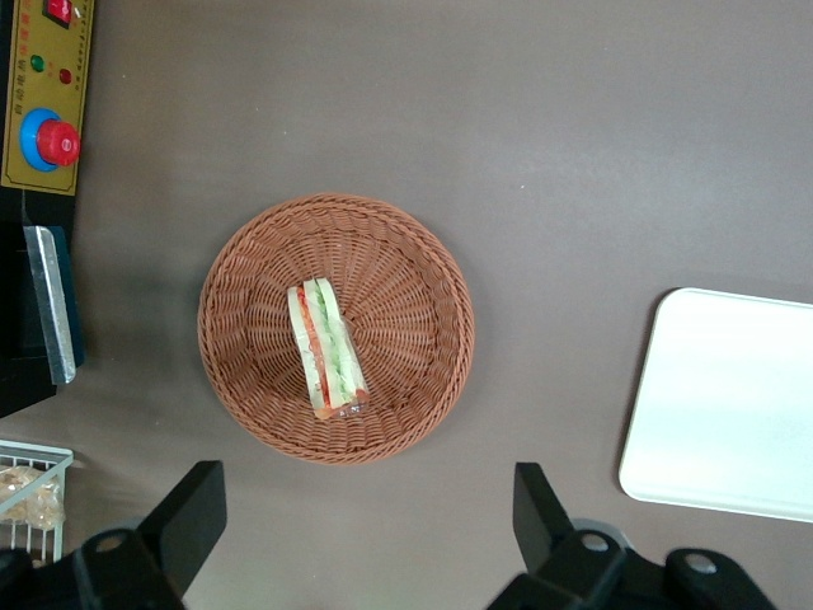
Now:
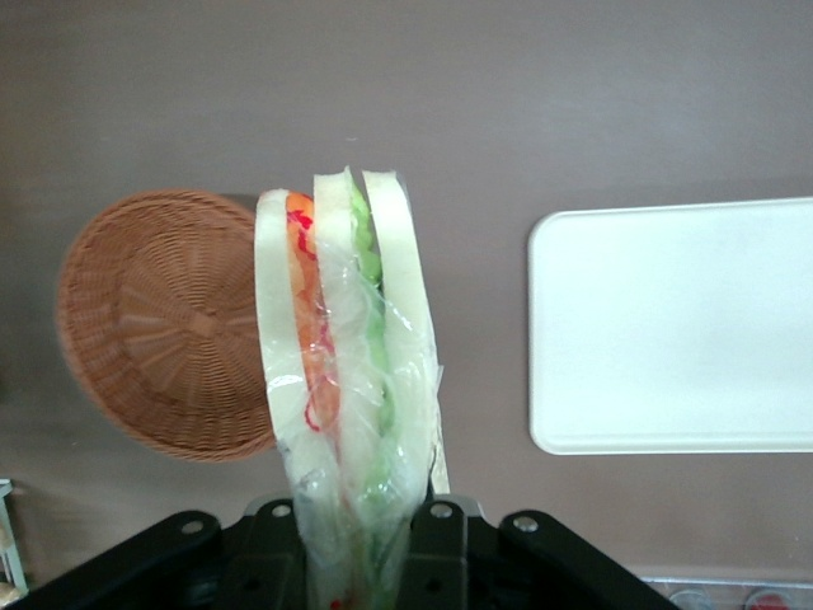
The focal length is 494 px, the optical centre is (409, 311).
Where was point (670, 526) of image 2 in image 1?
hidden
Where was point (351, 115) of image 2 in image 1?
[527, 164]
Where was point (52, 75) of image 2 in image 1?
[249, 64]
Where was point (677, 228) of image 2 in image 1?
[778, 319]
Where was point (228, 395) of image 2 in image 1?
hidden
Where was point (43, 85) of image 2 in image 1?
[237, 71]
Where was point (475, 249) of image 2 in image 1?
[607, 305]
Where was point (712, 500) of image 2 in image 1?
[757, 561]
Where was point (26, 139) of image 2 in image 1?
[202, 115]
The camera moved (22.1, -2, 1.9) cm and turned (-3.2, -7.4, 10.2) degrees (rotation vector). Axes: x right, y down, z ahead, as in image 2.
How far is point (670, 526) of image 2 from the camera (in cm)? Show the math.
Same point in image 1: hidden, so can't triangulate
Estimated depth ~ 56.7 cm
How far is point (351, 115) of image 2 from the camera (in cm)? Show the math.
Same point in image 1: (527, 164)
Lens distortion: small
Corrected for the turn = (527, 164) rotated by (3.2, 7.4, -10.2) degrees = (567, 102)
Disparity in x = 567 - 351 = 216 px
Pixels from centre = 567 - 409 = 158 px
Depth = (focal length * move right - pixels from centre * move ahead) / disparity = (494 * 22.1 - 158 * 1.9) / 216 = (10917.4 - 300.2) / 216 = 10617.2 / 216 = 49.2 cm
